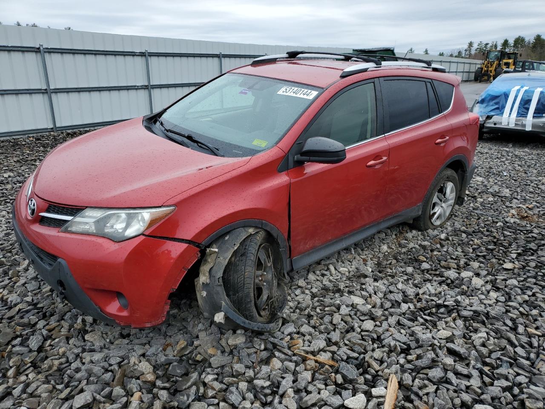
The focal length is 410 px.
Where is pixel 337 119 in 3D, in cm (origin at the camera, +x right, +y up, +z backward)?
(50, 66, -317)

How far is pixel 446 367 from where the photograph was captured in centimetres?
255

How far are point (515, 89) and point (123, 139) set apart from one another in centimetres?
975

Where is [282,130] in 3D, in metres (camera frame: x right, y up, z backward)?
(0.07, 0.52, -2.90)

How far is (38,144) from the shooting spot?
888 cm

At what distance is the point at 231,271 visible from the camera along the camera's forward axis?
2518 mm

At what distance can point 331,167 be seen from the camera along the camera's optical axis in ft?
9.95

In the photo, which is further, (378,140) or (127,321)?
(378,140)

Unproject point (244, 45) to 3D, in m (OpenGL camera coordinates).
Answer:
(-1.01, 5.73, -14.87)

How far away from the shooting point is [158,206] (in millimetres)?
2227

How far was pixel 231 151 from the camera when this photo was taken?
279 centimetres

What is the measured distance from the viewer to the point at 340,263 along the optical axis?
12.4 feet

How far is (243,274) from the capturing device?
2.51m

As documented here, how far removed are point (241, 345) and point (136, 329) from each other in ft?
2.26

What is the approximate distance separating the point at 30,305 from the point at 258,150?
201 cm

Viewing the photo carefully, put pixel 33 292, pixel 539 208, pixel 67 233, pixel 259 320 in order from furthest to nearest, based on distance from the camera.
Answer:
pixel 539 208 > pixel 33 292 > pixel 259 320 > pixel 67 233

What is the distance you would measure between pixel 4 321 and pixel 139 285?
1.32m

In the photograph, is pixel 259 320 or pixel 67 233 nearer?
pixel 67 233

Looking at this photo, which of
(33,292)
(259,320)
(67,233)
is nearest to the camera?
(67,233)

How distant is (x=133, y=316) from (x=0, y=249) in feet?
7.72

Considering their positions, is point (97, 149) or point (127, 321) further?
point (97, 149)

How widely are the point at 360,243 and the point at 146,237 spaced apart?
258 cm

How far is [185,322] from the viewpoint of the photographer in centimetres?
281
